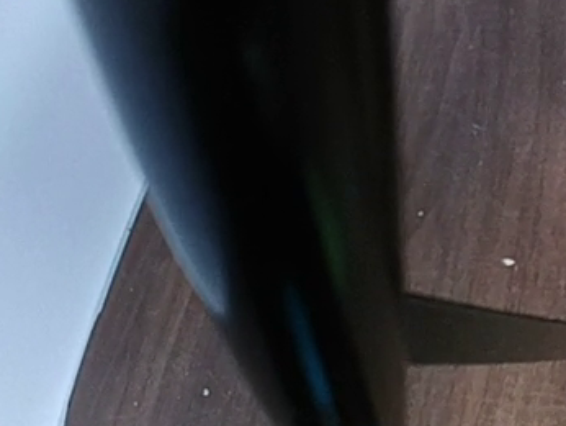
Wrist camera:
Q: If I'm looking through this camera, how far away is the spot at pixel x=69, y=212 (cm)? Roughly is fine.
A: 40 cm
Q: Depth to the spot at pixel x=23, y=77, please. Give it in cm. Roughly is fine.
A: 37 cm
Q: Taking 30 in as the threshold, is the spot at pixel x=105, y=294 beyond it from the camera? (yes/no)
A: no
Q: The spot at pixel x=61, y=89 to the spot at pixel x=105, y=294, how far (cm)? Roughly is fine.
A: 16 cm
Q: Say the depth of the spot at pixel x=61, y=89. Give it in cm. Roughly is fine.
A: 39 cm
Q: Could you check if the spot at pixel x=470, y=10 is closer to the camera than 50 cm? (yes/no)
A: yes
